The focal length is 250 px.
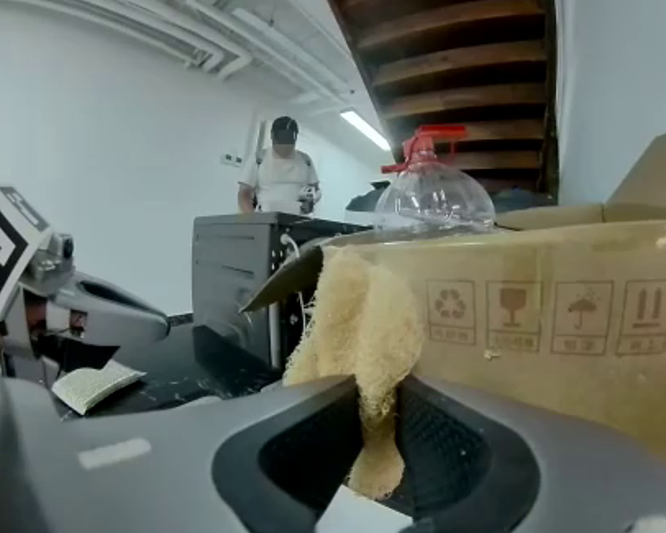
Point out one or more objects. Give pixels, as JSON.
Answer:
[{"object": "sponge", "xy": [364, 322]}]

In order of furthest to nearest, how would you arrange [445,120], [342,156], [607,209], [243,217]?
[342,156] > [445,120] > [243,217] > [607,209]

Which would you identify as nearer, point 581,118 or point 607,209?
point 607,209

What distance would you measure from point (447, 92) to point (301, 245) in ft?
5.222

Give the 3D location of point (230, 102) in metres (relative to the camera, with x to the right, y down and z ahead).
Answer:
(-1.061, -1.568, 2.130)

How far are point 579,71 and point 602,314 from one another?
59.79 inches

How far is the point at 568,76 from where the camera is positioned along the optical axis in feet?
2.585

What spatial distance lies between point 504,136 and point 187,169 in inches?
99.61

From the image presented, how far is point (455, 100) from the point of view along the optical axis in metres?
1.353

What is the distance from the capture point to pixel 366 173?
11.987ft

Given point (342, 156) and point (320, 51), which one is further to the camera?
point (342, 156)

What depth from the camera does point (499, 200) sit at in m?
0.992

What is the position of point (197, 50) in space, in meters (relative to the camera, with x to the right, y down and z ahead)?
(-1.230, -1.765, 1.596)

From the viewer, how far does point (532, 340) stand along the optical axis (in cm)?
17.4

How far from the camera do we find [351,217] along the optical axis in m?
1.382

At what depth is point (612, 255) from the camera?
11.8 cm

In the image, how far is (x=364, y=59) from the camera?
140.3 cm

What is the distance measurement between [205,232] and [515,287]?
36.21 inches
